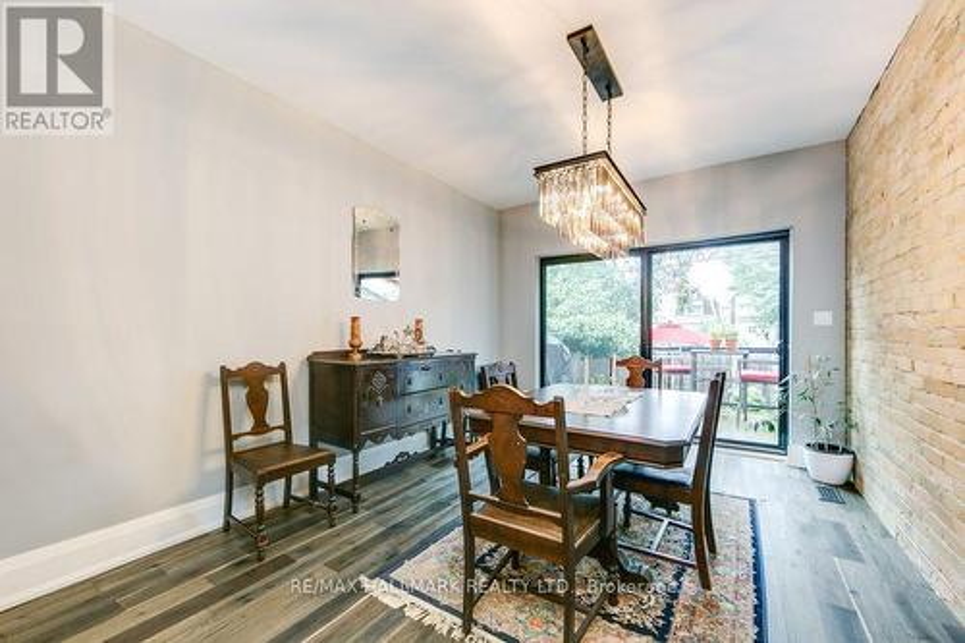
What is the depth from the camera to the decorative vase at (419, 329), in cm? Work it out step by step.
Edges: (418, 317), (419, 345)
Actual size across the view ≈ 24.3 cm
Size in pixels = √((419 - 418)² + (345 - 317)²) = 28 px
Focal length ≈ 420 px
Distance from the camera = focal length × actual size / size in pixels = 420 × 24.3 / 28 = 364.5 cm
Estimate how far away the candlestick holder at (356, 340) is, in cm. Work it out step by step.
Edges: (355, 315), (355, 359)
Actual size across the view ≈ 33.2 cm
Size in pixels = 359 - 315 = 44 px
Distance from the camera = focal length × actual size / size in pixels = 420 × 33.2 / 44 = 316.9 cm
